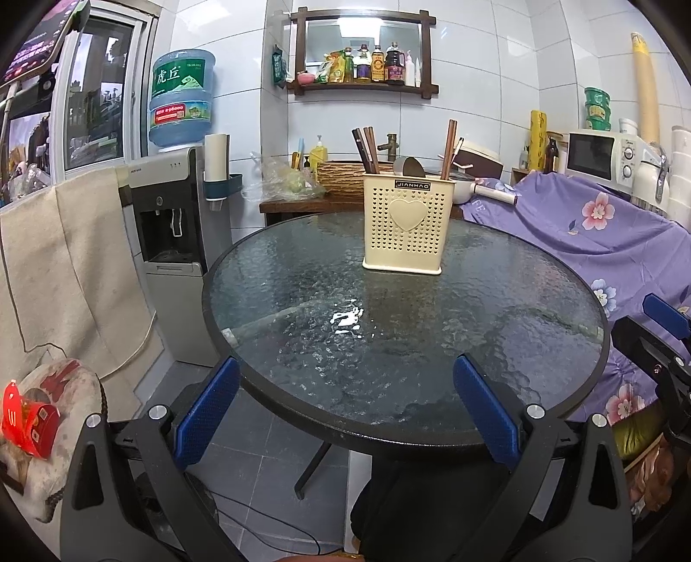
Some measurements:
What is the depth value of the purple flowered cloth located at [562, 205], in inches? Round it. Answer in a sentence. Along the camera's viewing axis, the purple flowered cloth located at [562, 205] is 32 inches out.
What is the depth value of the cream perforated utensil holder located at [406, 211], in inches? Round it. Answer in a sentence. Along the camera's viewing axis, the cream perforated utensil holder located at [406, 211] is 15 inches out.
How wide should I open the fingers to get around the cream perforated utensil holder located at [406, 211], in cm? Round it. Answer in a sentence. In reality, the cream perforated utensil holder located at [406, 211] is 13 centimeters wide.
